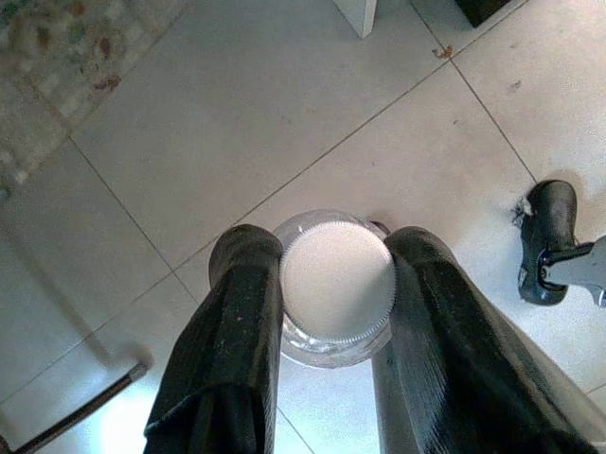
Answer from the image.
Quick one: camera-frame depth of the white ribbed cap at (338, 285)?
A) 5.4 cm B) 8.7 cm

B) 8.7 cm

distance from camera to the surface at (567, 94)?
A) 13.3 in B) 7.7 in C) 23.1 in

C) 23.1 in

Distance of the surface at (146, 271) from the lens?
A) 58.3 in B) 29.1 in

B) 29.1 in

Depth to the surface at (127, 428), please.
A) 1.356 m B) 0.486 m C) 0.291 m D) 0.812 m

D) 0.812 m

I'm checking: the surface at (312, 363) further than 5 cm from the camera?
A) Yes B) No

A) Yes

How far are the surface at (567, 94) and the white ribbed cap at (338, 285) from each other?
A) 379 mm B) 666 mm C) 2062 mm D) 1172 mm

B) 666 mm

